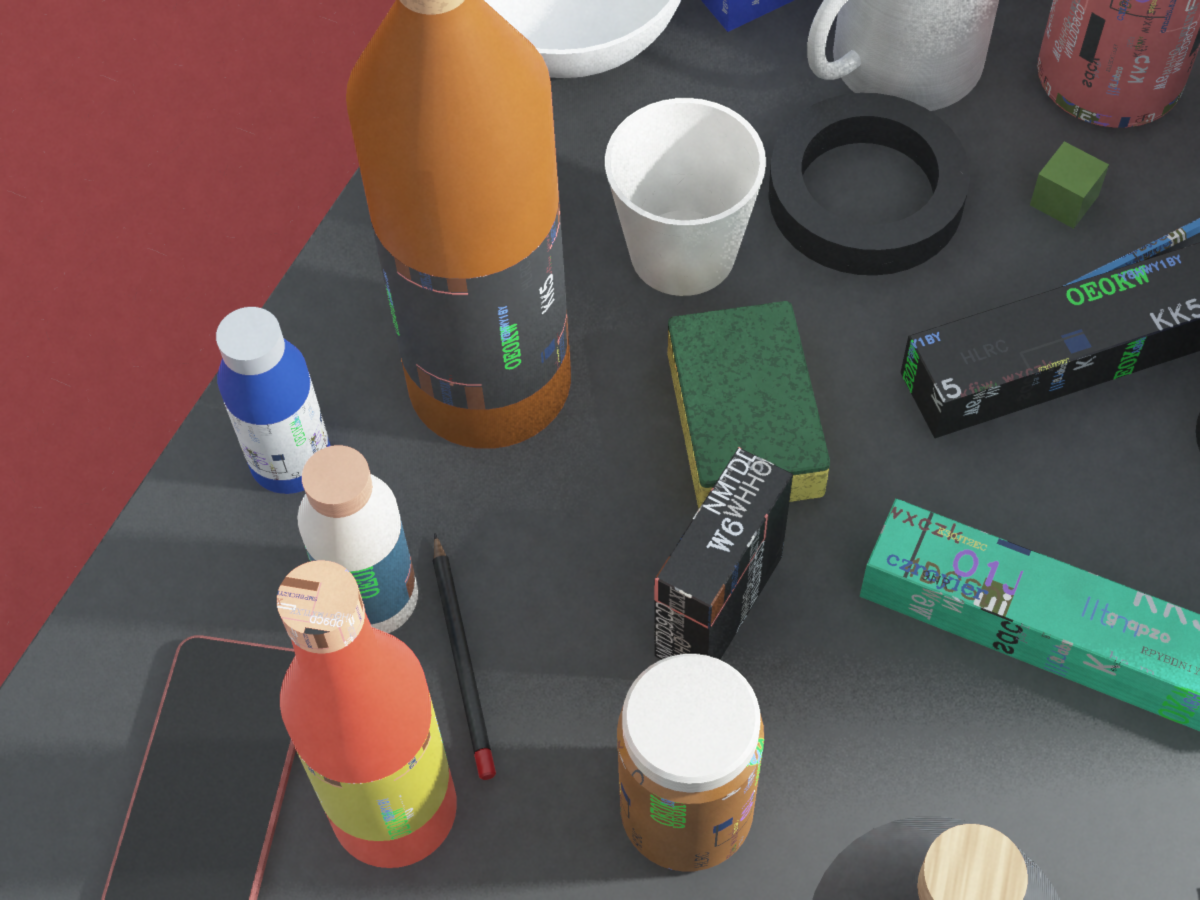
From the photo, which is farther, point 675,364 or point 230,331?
point 675,364

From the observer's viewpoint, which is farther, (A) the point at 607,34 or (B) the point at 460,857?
(A) the point at 607,34

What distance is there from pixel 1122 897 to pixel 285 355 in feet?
1.524

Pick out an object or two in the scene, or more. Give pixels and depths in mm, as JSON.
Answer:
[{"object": "box", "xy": [722, 559], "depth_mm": 847}]

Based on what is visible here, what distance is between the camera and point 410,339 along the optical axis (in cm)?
91.3

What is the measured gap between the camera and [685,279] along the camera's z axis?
1007 millimetres

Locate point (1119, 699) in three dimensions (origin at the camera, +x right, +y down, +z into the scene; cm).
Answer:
(25.1, 12.0, 90.1)

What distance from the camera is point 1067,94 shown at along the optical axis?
1065 millimetres

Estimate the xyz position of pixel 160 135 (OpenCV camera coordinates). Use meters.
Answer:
(-0.453, -0.324, 1.925)

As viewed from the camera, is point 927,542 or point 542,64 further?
point 927,542

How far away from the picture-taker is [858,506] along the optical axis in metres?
0.958

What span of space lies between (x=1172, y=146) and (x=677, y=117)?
0.969ft

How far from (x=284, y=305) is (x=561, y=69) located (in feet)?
0.675

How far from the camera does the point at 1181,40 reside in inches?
39.85

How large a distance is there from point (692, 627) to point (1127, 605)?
20.9cm

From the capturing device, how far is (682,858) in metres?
0.843

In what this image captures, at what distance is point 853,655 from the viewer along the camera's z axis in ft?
3.009

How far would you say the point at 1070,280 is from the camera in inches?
40.34
